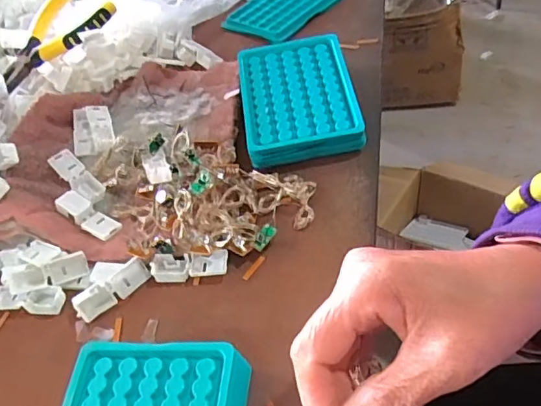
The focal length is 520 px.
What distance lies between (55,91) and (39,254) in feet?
0.61

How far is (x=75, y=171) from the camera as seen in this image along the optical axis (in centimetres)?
42.8

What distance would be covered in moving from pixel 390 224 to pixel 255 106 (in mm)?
800

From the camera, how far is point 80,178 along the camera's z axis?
0.43 metres

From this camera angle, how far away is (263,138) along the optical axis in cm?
43.0

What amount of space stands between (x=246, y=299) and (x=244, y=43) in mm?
340

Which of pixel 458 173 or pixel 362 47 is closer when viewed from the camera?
pixel 362 47

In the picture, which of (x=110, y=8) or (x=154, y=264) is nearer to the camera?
(x=154, y=264)

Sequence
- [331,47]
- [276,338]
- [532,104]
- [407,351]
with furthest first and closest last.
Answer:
[532,104], [331,47], [276,338], [407,351]

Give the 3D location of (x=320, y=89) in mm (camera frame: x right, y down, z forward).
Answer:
(44, -99, 452)

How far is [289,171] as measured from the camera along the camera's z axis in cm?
43.4

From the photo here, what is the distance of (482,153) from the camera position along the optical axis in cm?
136.9

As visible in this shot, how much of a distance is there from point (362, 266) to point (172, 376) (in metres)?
0.14

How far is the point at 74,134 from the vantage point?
1.511ft

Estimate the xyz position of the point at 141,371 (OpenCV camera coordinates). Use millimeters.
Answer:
(-75, 98, 301)

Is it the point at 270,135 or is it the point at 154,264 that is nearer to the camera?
the point at 154,264

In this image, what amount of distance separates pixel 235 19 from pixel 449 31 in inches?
35.82

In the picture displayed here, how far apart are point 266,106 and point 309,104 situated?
1.46 inches

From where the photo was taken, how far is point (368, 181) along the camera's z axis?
41.6cm

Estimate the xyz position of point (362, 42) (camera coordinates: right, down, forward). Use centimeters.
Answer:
(9.6, -16.8, 54.2)

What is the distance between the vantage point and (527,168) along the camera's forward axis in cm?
133.0

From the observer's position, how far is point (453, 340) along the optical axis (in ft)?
0.65

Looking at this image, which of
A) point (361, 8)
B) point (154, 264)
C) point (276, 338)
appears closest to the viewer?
point (276, 338)
